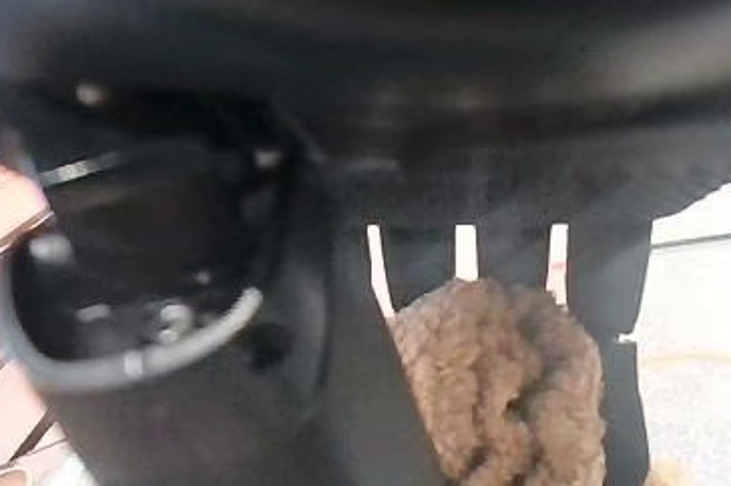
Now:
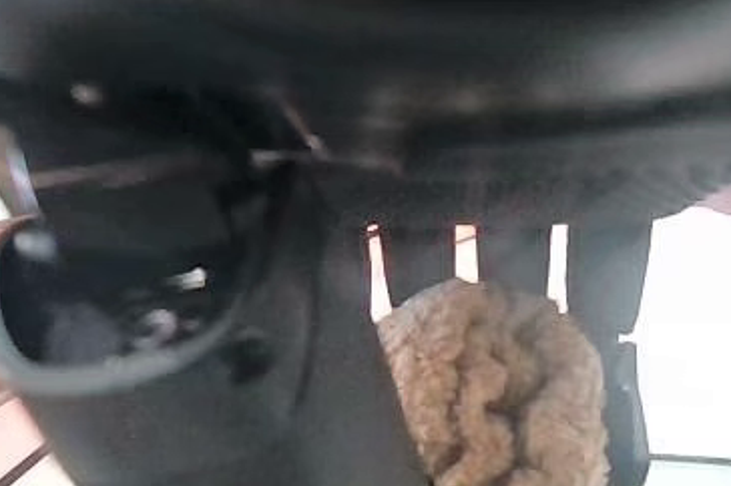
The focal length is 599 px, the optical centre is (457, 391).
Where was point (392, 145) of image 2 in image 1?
on the gripper
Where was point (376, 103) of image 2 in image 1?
on the gripper
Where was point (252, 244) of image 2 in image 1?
on the gripper
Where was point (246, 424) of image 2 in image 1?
on the gripper
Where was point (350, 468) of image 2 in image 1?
moved
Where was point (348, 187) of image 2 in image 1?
on the gripper
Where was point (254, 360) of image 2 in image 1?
on the gripper
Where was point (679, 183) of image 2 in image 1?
on the gripper
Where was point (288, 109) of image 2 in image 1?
on the gripper
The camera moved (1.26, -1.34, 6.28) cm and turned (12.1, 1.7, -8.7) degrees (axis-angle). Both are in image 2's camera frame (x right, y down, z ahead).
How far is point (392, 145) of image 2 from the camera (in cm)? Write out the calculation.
Match in image 1: it moves with the camera, so can't triangulate
Depth by eye ≈ 5.5 cm
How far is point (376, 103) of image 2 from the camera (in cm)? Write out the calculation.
Match in image 1: it moves with the camera, so can't triangulate
Depth by eye ≈ 5.1 cm
